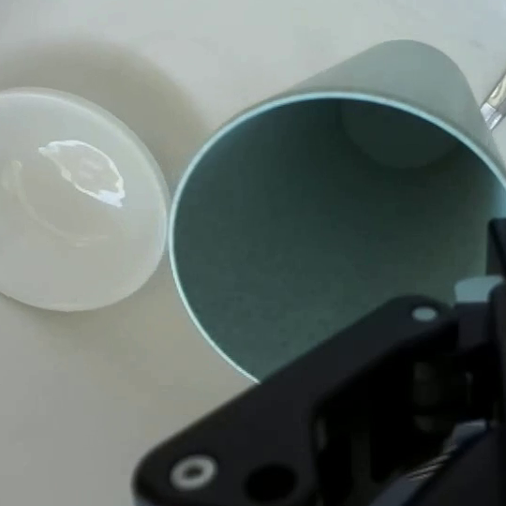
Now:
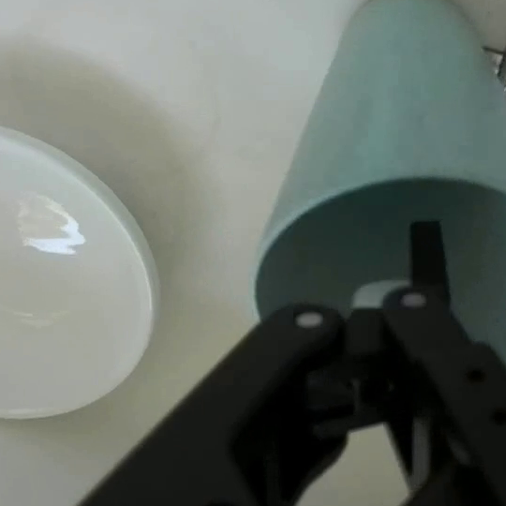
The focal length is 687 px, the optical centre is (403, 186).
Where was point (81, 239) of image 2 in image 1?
[123, 194]
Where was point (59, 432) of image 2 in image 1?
[62, 325]
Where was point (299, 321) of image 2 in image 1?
on the gripper
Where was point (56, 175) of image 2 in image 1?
[125, 149]
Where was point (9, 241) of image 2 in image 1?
[71, 182]
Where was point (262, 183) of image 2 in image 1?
hidden
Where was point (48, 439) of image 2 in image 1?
[53, 329]
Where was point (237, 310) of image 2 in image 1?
hidden
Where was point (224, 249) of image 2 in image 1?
hidden
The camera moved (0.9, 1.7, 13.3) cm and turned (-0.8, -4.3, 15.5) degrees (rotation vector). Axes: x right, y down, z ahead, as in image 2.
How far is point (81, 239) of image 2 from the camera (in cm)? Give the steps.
Match in image 1: (123, 194)
Lens distortion: small
With the camera's turn undone = (123, 194) rotated by (0.8, 4.3, -15.5) degrees = (192, 250)
Parallax in x = 192 - 81 = 111 px
Pixels from centre = 192 - 403 = -211 px
Depth = (focal length * move right - pixels from centre * move ahead) / parallax = (687 * 0.9 - (-211) * 13.3) / 111 = (618.3 - (-2806.3)) / 111 = 3424.6 / 111 = 30.9 cm
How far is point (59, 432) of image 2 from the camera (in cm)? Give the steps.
Match in image 1: (62, 325)
Lens distortion: small
With the camera's turn undone = (62, 325) rotated by (0.8, 4.3, -15.5) degrees = (170, 387)
Parallax in x = 170 - 59 = 111 px
Pixels from centre = 170 - 403 = -233 px
Depth = (focal length * move right - pixels from centre * move ahead) / parallax = (687 * 0.9 - (-233) * 13.3) / 111 = (618.3 - (-3098.9)) / 111 = 3717.2 / 111 = 33.5 cm
